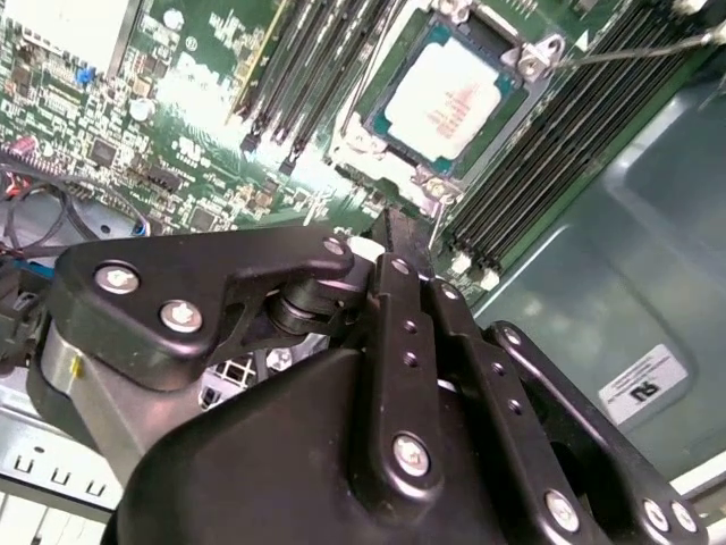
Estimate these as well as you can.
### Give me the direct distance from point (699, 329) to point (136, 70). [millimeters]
approx. 256 mm

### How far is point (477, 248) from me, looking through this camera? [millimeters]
approx. 251 mm

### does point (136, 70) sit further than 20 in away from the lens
no

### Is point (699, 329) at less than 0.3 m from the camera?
yes

